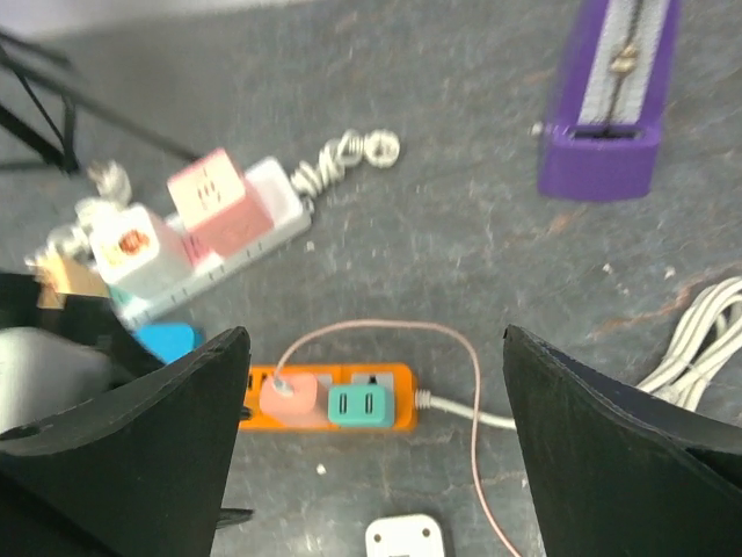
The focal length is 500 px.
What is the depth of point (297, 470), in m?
0.406
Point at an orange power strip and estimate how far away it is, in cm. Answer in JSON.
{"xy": [343, 374], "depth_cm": 39.8}
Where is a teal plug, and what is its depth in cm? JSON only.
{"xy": [359, 403], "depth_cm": 33.8}
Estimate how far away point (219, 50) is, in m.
0.621
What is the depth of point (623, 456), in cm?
7.8
